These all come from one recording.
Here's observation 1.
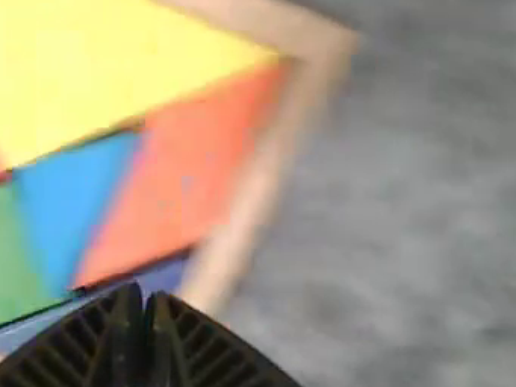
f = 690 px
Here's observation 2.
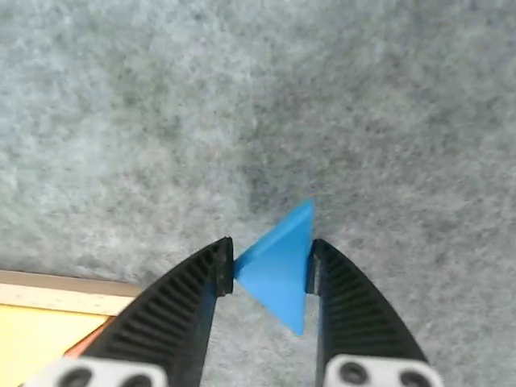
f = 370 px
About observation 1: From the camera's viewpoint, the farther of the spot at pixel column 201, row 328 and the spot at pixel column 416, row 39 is the spot at pixel column 416, row 39.
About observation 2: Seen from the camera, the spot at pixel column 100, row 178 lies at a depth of 13.7 cm.
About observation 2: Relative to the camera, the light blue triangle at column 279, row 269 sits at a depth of 12.3 cm.
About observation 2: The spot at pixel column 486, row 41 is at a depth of 11.6 cm.
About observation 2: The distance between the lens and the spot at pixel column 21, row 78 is 12.6 cm.
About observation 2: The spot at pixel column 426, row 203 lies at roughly 13.5 cm from the camera.
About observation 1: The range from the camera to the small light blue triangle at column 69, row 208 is 17.4 cm.
